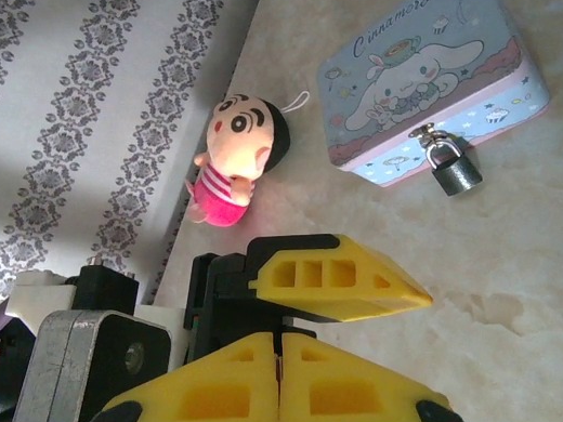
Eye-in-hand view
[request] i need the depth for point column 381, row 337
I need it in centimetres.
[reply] 39.8 cm.
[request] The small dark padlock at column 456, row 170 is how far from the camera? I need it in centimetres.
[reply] 36.0 cm.
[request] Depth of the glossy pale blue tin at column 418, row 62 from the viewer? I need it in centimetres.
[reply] 35.3 cm.
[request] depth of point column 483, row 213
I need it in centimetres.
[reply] 35.8 cm.
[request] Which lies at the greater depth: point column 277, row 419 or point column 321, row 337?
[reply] Point column 321, row 337.
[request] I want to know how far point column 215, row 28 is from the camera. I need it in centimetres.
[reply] 75.4 cm.
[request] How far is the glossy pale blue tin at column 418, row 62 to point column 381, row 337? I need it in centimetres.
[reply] 24.6 cm.
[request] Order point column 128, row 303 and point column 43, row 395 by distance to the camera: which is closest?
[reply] Point column 43, row 395.
